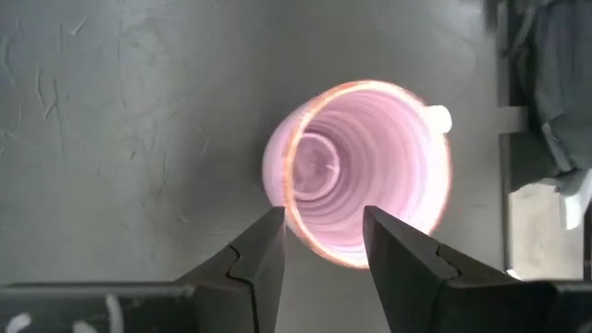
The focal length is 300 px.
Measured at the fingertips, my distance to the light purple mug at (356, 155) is 0.097 metres.
